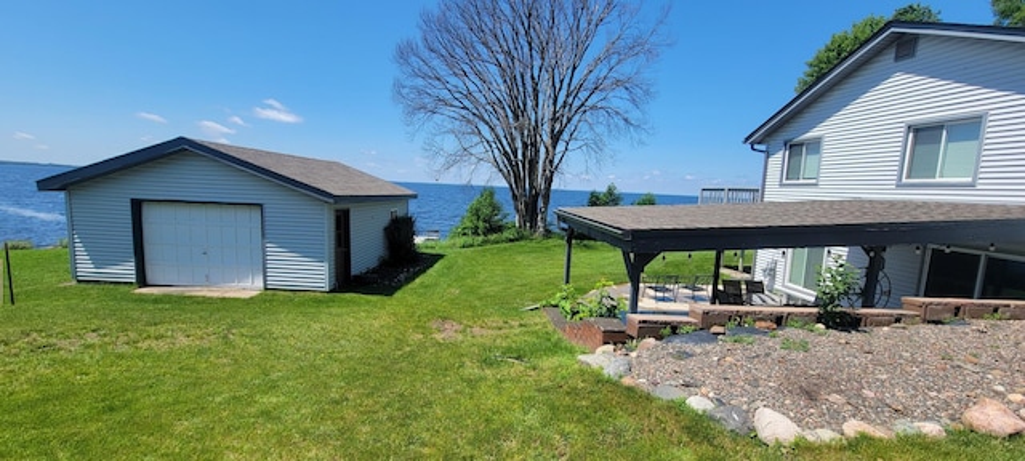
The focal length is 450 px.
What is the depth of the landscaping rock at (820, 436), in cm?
351.3
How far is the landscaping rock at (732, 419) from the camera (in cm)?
380.0
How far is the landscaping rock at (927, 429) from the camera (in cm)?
352.5
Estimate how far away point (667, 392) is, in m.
4.336
